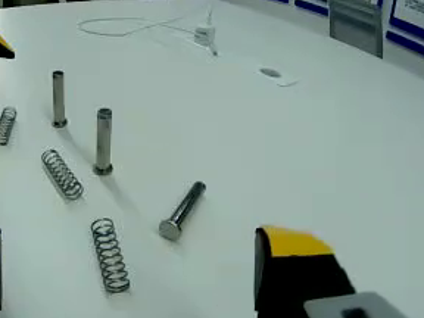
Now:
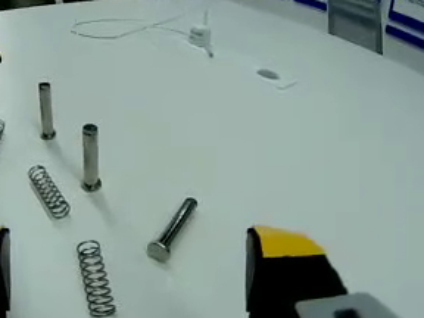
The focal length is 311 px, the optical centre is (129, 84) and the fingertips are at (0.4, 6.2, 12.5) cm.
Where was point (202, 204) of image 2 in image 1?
[208, 188]
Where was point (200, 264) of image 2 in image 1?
[208, 245]
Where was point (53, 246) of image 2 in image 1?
[66, 226]
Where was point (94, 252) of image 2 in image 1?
[109, 230]
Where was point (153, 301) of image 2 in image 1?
[164, 279]
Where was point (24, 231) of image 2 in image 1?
[34, 215]
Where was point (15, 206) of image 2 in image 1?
[27, 190]
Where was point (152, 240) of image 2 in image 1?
[164, 219]
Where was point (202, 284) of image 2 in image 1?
[210, 265]
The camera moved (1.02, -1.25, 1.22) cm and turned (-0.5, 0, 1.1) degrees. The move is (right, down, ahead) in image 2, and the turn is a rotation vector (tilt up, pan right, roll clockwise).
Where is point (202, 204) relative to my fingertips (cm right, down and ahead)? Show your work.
Same point in image 1: (208, 188)
Lens distortion: too large to triangulate
Estimated depth: about 23.6 cm
Right of the camera: about 6.0 cm
Down from the camera: about 9.7 cm
From the fingertips = (right, down, depth) - fingertips = (6.0, 9.7, 23.6) - (0.4, 6.2, 12.5) = (5.6, 3.5, 11.1) cm
If I closed now, would that point be between the fingertips? no
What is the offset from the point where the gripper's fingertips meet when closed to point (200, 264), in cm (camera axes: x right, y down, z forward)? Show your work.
Same point in image 1: (208, 245)
Lens distortion: too large to triangulate
Estimated depth: about 18.2 cm
Right of the camera: about 4.9 cm
Down from the camera: about 12.2 cm
From the fingertips = (right, down, depth) - fingertips = (4.9, 12.2, 18.2) - (0.4, 6.2, 12.5) = (4.5, 6.0, 5.7) cm
If I closed now, would that point be between the fingertips? no
